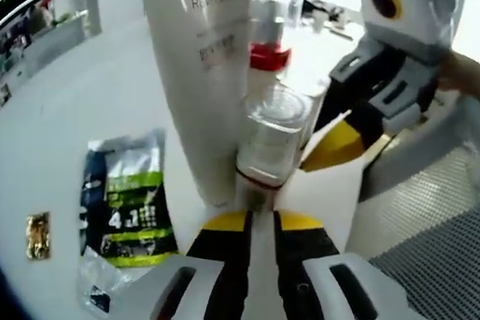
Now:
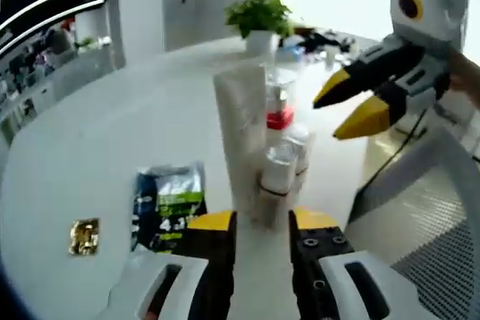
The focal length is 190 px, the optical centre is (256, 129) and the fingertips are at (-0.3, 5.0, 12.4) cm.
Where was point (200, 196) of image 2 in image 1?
[158, 177]
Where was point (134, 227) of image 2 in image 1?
[82, 222]
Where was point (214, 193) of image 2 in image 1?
[177, 173]
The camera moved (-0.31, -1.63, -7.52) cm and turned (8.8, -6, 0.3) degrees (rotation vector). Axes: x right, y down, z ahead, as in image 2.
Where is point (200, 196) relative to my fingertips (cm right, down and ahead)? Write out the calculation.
Same point in image 1: (158, 177)
Lens distortion: too large to triangulate
Depth: about 24.6 cm
Right of the camera: about -7.7 cm
Down from the camera: about 9.2 cm
From the fingertips = (right, down, depth) - fingertips = (-7.7, 9.2, 24.6) - (-0.3, 5.0, 12.4) = (-7.4, 4.2, 12.2) cm
Between the fingers? no
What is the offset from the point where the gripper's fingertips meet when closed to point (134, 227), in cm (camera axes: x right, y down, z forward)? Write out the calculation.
Same point in image 1: (82, 222)
Lens distortion: too large to triangulate
Depth: about 19.2 cm
Right of the camera: about -16.4 cm
Down from the camera: about 13.1 cm
From the fingertips = (right, down, depth) - fingertips = (-16.4, 13.1, 19.2) - (-0.3, 5.0, 12.4) = (-16.1, 8.1, 6.8) cm
Between the fingers? no
